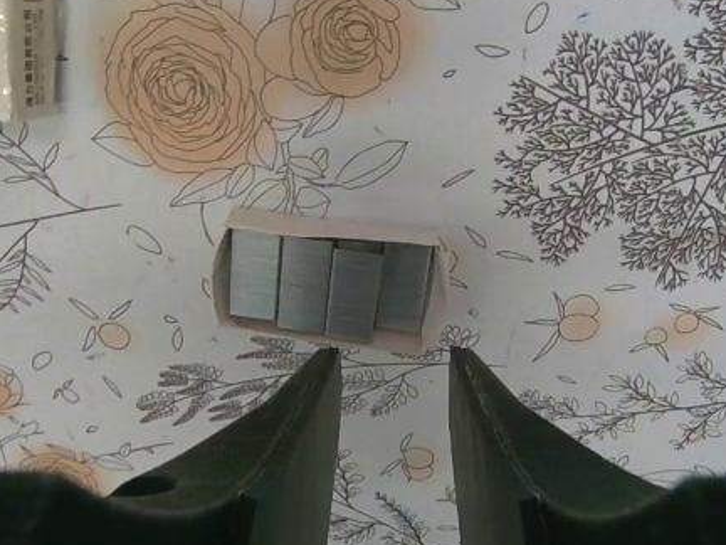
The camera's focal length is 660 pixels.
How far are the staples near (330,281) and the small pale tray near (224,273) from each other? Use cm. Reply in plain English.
Around 2.8 centimetres, point to point.
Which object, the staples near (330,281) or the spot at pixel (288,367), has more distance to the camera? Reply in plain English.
It would be the spot at pixel (288,367).
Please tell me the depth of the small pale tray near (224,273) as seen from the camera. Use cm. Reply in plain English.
17.3 centimetres, roughly.
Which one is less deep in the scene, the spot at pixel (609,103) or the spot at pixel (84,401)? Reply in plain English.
The spot at pixel (609,103) is nearer.
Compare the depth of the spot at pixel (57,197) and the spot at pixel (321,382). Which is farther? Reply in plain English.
Probably the spot at pixel (57,197).
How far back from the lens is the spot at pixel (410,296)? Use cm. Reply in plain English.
Looks like 17.1 centimetres.
